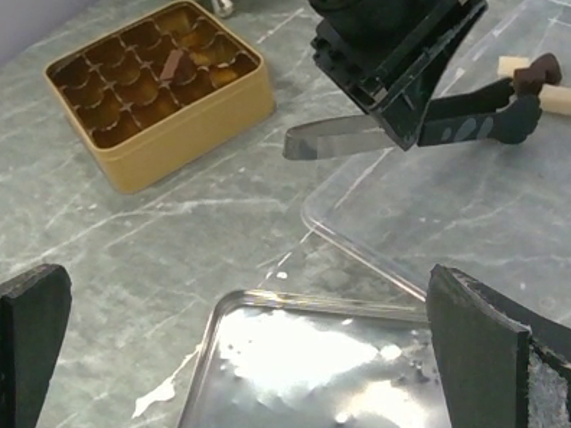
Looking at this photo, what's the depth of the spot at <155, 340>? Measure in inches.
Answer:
18.8 inches.
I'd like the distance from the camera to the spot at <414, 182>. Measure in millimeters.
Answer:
534 millimeters.
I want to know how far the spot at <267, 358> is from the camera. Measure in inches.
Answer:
17.7 inches.
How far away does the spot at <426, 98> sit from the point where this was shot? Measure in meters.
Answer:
0.439 meters.
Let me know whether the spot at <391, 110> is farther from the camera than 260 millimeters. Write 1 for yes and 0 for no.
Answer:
1
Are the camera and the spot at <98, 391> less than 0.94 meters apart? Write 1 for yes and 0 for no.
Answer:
1
